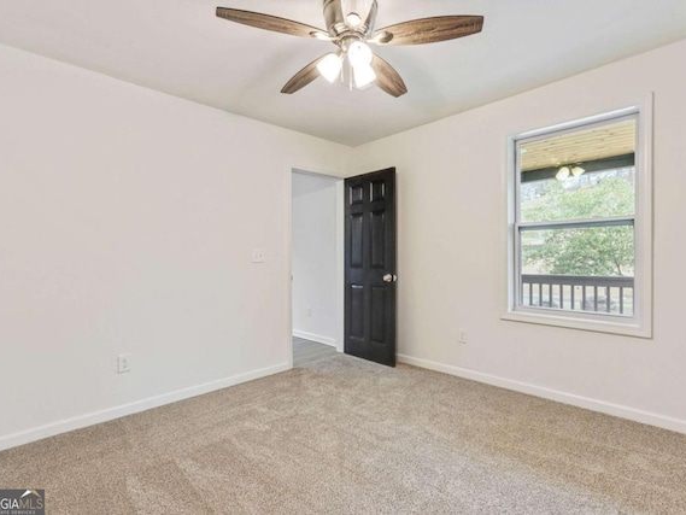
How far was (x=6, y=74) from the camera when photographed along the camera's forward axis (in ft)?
7.44

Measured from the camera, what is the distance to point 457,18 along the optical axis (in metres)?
1.61

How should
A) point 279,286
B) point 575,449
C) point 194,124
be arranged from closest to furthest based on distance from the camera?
point 575,449 → point 194,124 → point 279,286

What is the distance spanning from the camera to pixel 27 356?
2.33m

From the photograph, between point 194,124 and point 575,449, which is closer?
point 575,449

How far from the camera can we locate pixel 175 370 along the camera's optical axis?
2960 mm

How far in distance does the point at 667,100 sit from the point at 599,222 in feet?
2.76

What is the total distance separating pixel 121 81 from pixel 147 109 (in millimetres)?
226

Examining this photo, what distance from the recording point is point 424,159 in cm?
363

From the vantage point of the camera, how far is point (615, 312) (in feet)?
8.64

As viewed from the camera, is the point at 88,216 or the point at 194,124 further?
the point at 194,124

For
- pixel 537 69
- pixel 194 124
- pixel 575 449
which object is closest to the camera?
pixel 575 449

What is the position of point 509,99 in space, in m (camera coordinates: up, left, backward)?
(1.29, -1.36, -3.00)

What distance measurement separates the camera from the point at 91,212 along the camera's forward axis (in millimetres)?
2557

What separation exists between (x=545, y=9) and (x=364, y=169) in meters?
2.45

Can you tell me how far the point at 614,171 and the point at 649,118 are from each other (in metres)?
0.40

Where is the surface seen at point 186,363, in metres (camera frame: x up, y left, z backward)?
(-0.85, 1.25, -3.02)

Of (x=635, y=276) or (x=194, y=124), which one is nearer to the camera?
(x=635, y=276)

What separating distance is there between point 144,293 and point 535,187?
320 cm

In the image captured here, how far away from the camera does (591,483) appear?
1801mm

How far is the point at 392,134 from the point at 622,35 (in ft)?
6.80

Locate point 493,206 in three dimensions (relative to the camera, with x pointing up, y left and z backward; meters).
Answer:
(0.43, -1.28, -3.13)

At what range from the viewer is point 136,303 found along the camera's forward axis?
2.76 m
